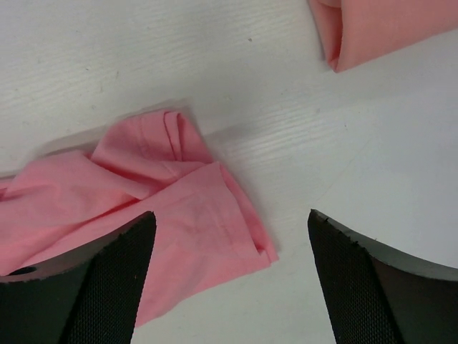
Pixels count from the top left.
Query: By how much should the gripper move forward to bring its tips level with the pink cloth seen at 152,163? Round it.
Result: Close to 5 centimetres.
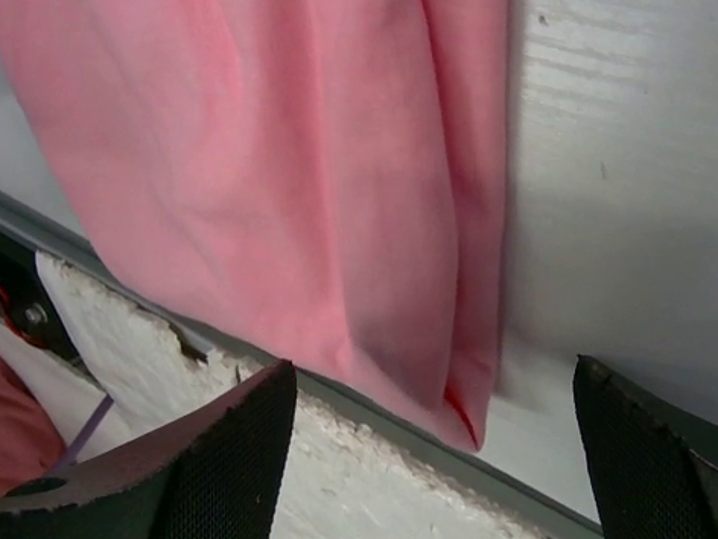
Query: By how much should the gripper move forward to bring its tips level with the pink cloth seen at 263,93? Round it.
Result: Close to 4 centimetres.
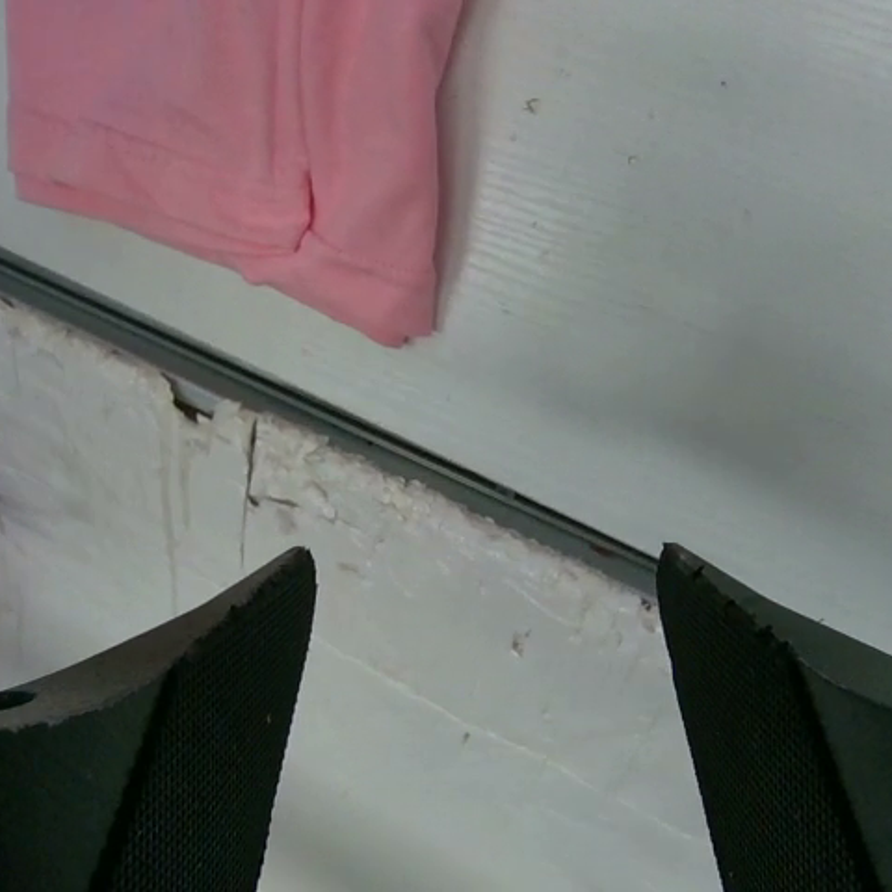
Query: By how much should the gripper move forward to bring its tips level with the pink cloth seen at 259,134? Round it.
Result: Close to 13 centimetres.
